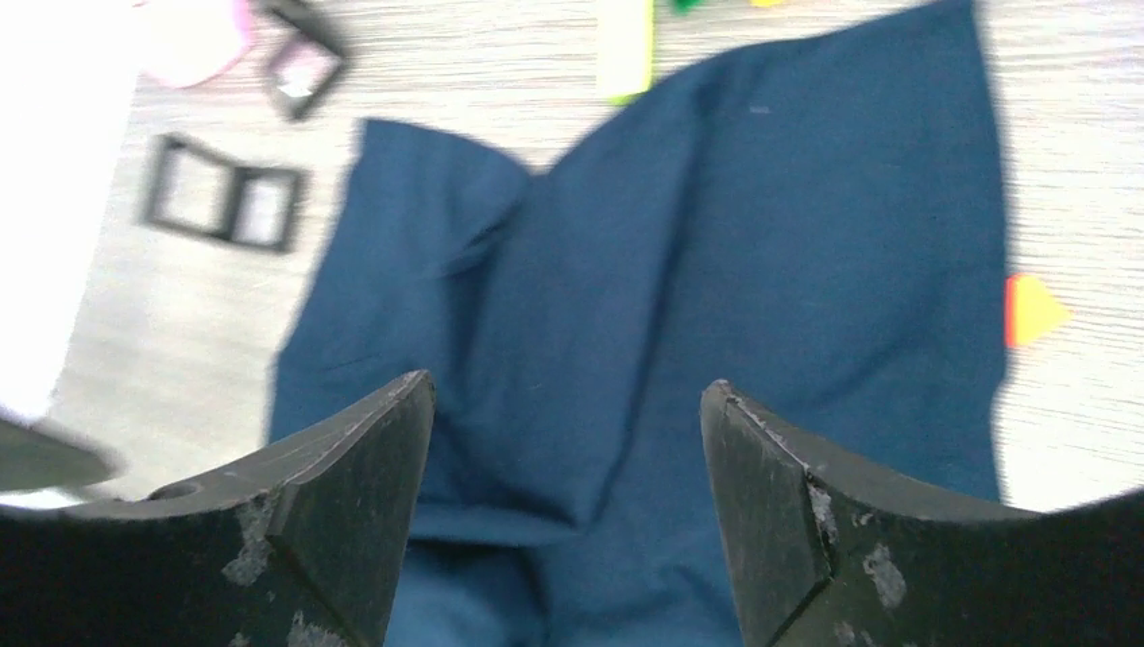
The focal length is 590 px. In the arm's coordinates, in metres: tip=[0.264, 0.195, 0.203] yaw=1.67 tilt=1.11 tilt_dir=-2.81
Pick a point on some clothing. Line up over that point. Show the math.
Clothing: at (752, 241)
Going straight down, the gripper lands at: (710, 411)
Gap right in the picture ~ 0.026 m
Gap up in the picture ~ 0.093 m
Picture right, in the arm's axes = (cos(yaw), sin(yaw)) = (cos(1.67), sin(1.67)) = (-0.099, 0.995)
Picture up, in the arm's axes = (-sin(yaw), cos(yaw)) = (-0.995, -0.099)
Move = gap right * picture right + gap up * picture up = 0.026 * (-0.099, 0.995) + 0.093 * (-0.995, -0.099) = (-0.095, 0.017) m
Goal = tip + move = (0.264, 0.195) + (-0.095, 0.017) = (0.169, 0.212) m
Distance to move = sqrt((-0.095)**2 + 0.017**2) = 0.097 m
Already lined up (within 0.02 m)? 0.097 >= 0.02, so no
